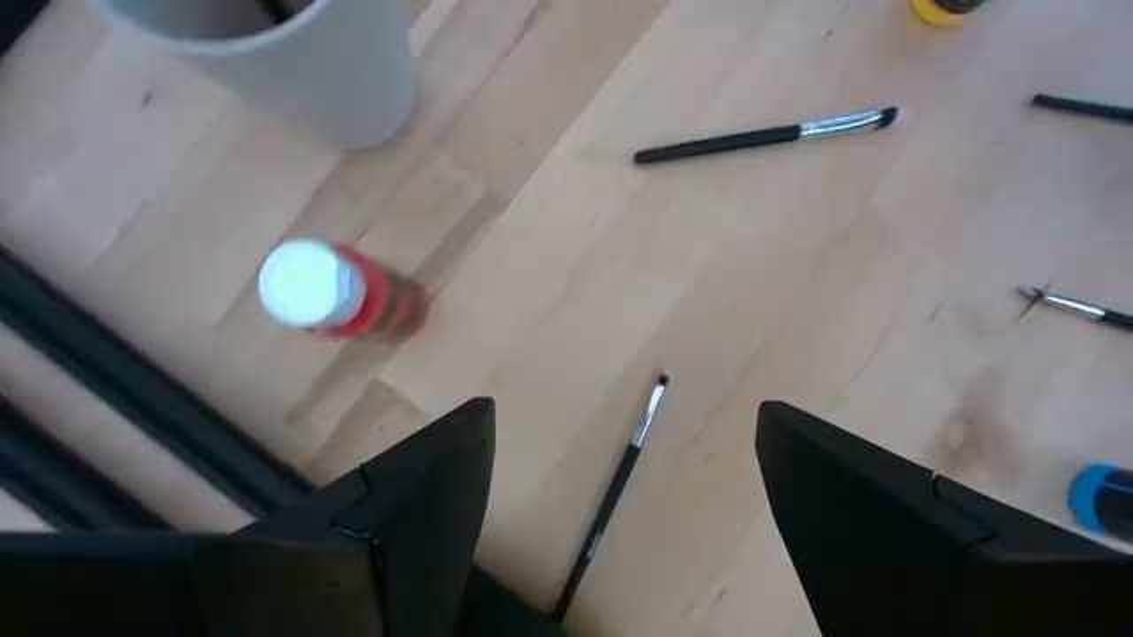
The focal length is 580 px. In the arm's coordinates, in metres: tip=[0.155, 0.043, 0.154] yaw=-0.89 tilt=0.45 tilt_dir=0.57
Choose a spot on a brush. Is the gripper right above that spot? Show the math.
Brush: at (615, 489)
Going straight down, the gripper lands at: (575, 397)
Error right in the picture: about 0.018 m
Error up in the picture: about -0.044 m
Picture right, in the arm's axes = (cos(yaw), sin(yaw)) = (cos(-0.89), sin(-0.89)) = (0.629, -0.777)
Picture up, in the arm's axes = (-sin(yaw), cos(yaw)) = (0.777, 0.629)
Move = error right * picture right + error up * picture up = 0.018 * (0.629, -0.777) + (-0.044) * (0.777, 0.629) = (-0.023, -0.042) m
Goal = tip + move = (0.155, 0.043) + (-0.023, -0.042) = (0.132, 0.001) m
Length of the move = sqrt((-0.023)^2 + (-0.042)^2) = 0.048 m
Lined up (within 0.02 m)? 0.048 >= 0.02, so no
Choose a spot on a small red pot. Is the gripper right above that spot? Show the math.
Small red pot: at (319, 289)
Going straight down, the gripper lands at: (575, 397)
Error right in the picture: about -0.086 m
Error up in the picture: about 0.037 m
Picture right, in the arm's axes = (cos(yaw), sin(yaw)) = (cos(-0.89), sin(-0.89)) = (0.629, -0.777)
Picture up, in the arm's axes = (-sin(yaw), cos(yaw)) = (0.777, 0.629)
Move = error right * picture right + error up * picture up = -0.086 * (0.629, -0.777) + 0.037 * (0.777, 0.629) = (-0.025, 0.090) m
Goal = tip + move = (0.155, 0.043) + (-0.025, 0.090) = (0.130, 0.133) m
Length of the move = sqrt((-0.025)^2 + 0.090^2) = 0.093 m
Lined up (within 0.02 m)? 0.093 >= 0.02, so no
